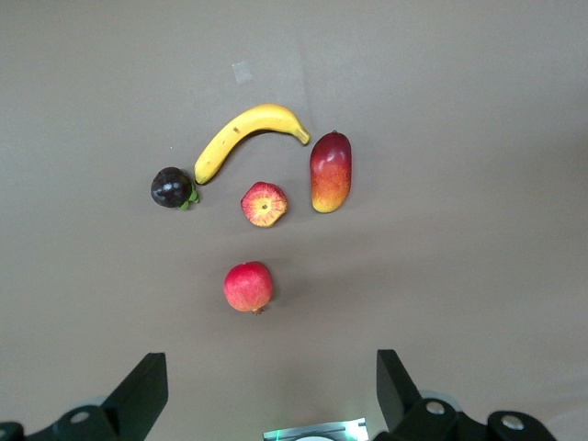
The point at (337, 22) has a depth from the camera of 53.2 centimeters.
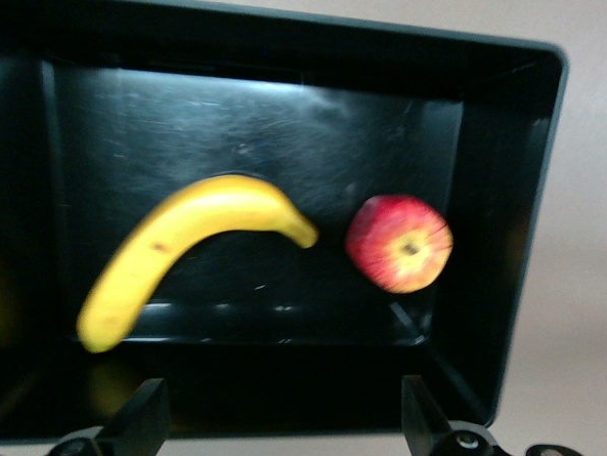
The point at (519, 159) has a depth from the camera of 23.9 centimeters.
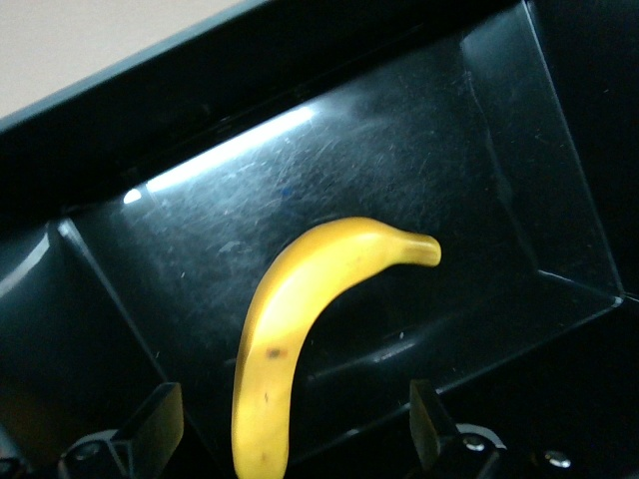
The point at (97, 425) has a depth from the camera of 17.9 centimeters.
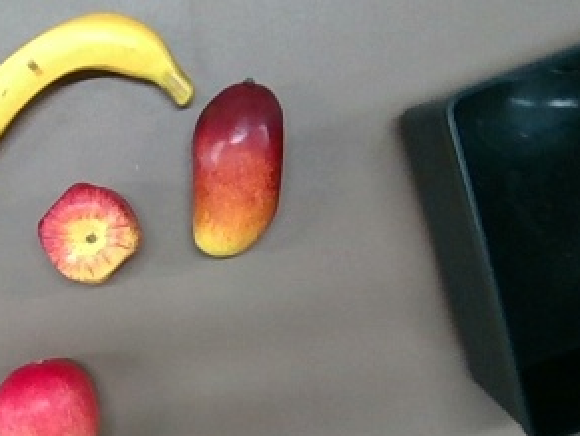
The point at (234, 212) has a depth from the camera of 53.5 centimeters.
